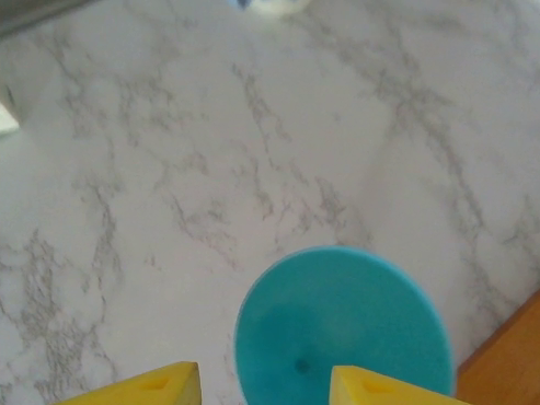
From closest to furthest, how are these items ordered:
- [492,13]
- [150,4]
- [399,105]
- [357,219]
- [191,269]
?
[191,269], [357,219], [399,105], [150,4], [492,13]

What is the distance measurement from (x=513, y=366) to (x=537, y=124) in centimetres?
23.7

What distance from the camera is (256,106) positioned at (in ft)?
1.312

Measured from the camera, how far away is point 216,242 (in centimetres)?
34.4

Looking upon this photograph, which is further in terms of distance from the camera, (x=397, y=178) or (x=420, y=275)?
(x=397, y=178)

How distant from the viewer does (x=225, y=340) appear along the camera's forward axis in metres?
0.314

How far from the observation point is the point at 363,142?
39.2 cm

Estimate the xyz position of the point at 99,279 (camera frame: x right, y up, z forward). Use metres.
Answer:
(-0.131, -0.059, 0.325)

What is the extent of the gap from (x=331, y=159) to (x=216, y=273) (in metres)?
0.142

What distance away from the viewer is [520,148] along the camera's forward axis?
15.84 inches

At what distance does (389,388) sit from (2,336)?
0.319 metres

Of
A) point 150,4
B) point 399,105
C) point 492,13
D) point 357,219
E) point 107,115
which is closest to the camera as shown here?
point 357,219

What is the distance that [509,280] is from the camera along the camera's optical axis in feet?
1.143

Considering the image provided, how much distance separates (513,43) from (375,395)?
19.29 inches

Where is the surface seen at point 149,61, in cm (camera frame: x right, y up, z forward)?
(-11.5, 13.4, 41.3)

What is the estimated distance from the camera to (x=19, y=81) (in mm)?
394

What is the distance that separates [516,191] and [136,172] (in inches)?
13.09

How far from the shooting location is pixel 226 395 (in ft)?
0.980

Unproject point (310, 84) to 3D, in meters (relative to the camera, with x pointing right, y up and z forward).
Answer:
(0.038, 0.111, 0.415)

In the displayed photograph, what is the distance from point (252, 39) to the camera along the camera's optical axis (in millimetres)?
433

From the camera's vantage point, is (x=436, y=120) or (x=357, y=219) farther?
(x=436, y=120)
